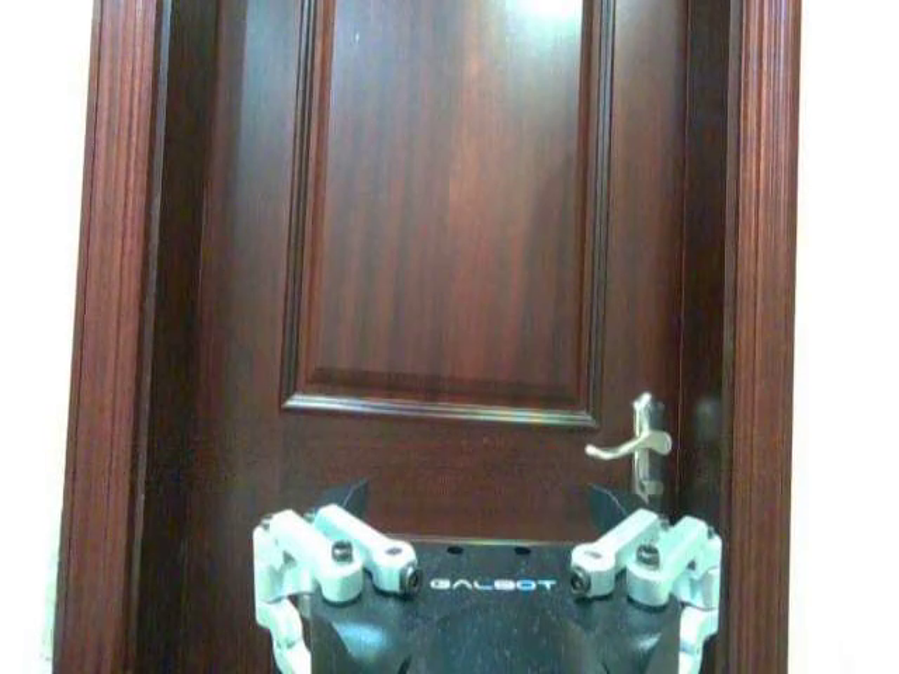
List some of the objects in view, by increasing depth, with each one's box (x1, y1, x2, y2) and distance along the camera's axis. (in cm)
- silver door handle: [586, 393, 673, 504], 59.2 cm
- brown wooden door: [183, 0, 687, 671], 63.7 cm

